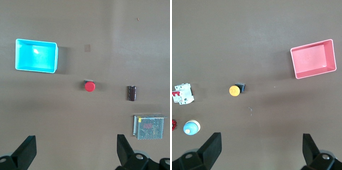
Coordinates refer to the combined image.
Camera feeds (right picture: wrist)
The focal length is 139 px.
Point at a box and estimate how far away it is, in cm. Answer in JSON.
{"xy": [313, 58], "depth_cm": 54.1}
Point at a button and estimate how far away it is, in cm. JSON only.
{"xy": [235, 90], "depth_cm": 49.8}
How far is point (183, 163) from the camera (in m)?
0.098
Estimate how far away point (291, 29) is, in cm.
52.3
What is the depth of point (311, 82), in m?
0.565
